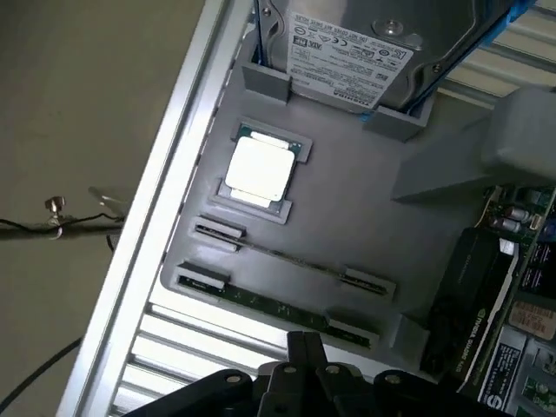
Can you tell me whether the hard drive at (348, 52) or the square chip at (259, 168) is closer to the camera?
1. the square chip
2. the hard drive
=> 2. the hard drive
Could you tell me how far apart the gray tray at (365, 216) and the hard drive at (348, 52) really are?
1. 11.9 centimetres
2. 20.5 centimetres
3. 4.1 centimetres
4. 7.0 centimetres
=> 1. 11.9 centimetres
Give the depth of the ram at (261, 302) relative to the camera.
1. 41.0 centimetres
2. 70.7 centimetres
3. 23.8 centimetres
4. 13.8 centimetres
=> 3. 23.8 centimetres
